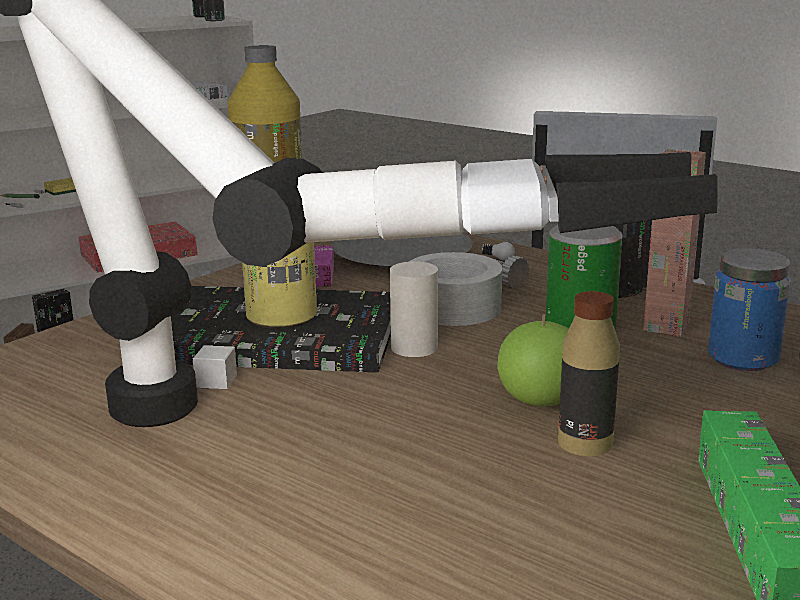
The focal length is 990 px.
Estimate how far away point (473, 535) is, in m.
0.707
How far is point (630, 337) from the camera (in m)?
1.036
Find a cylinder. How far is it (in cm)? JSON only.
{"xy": [414, 308], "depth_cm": 97.8}
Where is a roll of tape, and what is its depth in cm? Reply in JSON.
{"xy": [466, 293], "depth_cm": 106.0}
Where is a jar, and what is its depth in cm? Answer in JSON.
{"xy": [749, 309], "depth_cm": 92.9}
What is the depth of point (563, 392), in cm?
80.6
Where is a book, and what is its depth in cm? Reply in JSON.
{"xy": [309, 345], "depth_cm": 97.5}
